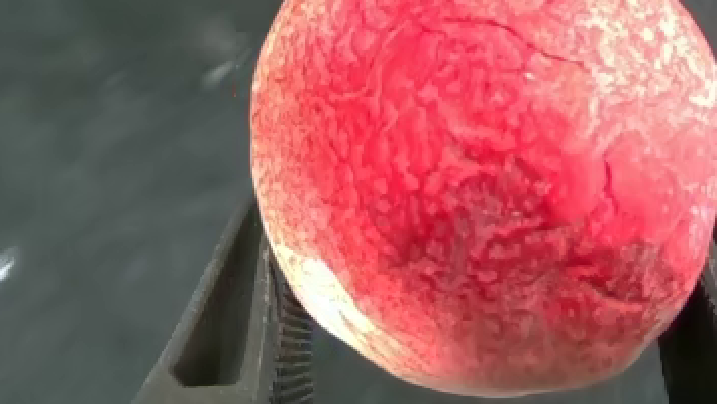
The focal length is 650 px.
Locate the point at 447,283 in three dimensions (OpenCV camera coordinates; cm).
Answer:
(0.9, 0.9, 6.8)

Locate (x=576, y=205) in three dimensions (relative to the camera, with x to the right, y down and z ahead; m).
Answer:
(0.022, 0.000, 0.065)

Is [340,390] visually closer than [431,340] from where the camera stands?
No

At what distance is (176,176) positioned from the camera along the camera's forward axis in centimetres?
16.1

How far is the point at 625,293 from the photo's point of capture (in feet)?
0.224

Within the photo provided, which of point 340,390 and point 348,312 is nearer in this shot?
point 348,312

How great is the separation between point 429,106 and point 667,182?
1.06 inches

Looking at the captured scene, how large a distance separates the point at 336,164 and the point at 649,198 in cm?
3.4

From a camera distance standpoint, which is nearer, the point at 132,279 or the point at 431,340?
the point at 431,340

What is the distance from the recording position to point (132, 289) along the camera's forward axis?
16.3 centimetres

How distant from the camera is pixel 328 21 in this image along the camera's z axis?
2.99 inches

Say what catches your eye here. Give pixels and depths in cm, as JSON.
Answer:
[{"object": "peach", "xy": [489, 156], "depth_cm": 6.4}]

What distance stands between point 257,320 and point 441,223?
3.0 cm

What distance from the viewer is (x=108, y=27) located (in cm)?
14.9

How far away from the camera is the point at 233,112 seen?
0.162 meters

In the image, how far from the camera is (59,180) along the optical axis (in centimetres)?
15.2

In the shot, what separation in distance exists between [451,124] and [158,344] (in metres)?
0.127

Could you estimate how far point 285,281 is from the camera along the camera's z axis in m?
0.092
